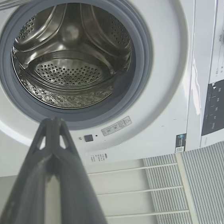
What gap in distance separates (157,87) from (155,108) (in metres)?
0.056

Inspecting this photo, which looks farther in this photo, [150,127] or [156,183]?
[156,183]

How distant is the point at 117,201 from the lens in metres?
1.831

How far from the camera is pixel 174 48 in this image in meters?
0.448

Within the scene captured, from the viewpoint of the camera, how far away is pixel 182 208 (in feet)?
5.845

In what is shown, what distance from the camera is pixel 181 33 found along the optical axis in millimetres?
430

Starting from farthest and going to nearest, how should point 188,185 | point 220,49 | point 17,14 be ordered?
point 188,185
point 220,49
point 17,14

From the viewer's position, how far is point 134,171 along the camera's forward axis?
190.5 centimetres

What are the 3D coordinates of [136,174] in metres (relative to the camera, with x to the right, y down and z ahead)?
(0.216, 0.570, 1.898)

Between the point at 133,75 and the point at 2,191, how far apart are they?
2.476ft

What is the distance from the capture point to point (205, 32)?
0.436m

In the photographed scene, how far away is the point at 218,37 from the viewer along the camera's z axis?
1.482 ft

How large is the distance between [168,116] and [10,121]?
1.316 ft

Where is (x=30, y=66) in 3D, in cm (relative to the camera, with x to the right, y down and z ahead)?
(-21.0, -12.1, 47.8)

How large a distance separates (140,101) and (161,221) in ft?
5.263

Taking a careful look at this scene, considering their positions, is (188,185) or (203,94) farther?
(188,185)

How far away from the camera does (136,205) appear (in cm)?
181.1

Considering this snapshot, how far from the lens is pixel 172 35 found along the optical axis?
43.2 cm

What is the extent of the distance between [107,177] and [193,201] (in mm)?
700

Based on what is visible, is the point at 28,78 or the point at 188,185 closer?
the point at 28,78

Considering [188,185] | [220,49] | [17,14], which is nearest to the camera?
[17,14]

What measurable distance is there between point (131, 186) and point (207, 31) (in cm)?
165.6

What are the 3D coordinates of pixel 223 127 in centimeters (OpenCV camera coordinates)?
(28.7, 4.1, 60.7)
